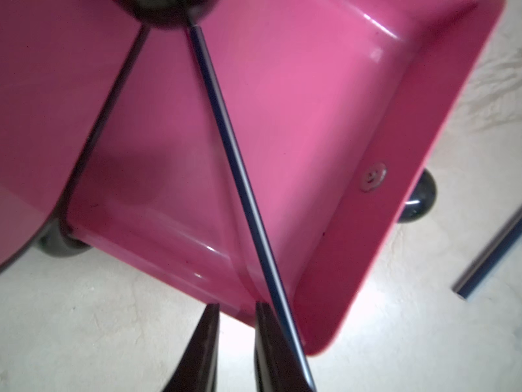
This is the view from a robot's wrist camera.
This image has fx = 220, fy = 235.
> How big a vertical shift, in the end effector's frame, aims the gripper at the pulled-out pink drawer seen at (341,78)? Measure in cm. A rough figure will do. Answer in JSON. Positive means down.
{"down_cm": -9}
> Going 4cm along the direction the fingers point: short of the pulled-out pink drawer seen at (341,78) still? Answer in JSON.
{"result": true}
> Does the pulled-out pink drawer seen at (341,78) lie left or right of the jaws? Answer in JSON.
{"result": "right"}
